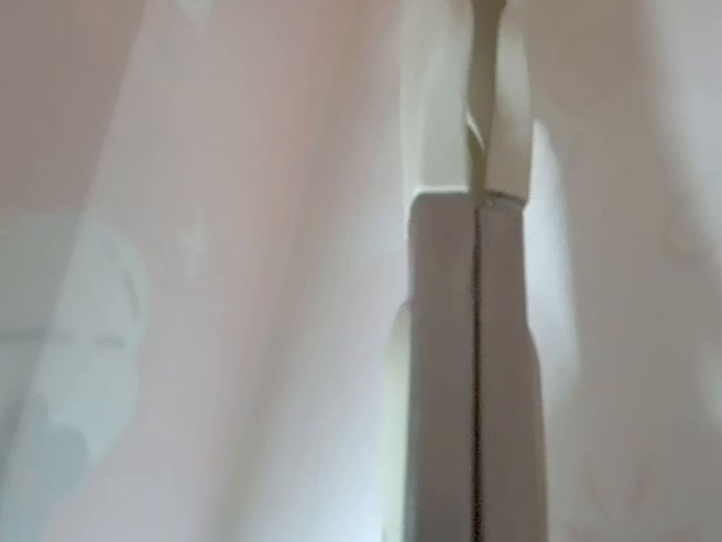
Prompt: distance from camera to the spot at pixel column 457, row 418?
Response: 9.0 centimeters

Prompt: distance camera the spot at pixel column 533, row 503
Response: 9.0 centimeters

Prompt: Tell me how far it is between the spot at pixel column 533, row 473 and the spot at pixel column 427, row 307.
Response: 2.3 centimeters

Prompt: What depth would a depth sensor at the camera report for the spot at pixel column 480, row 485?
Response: 8.9 centimeters

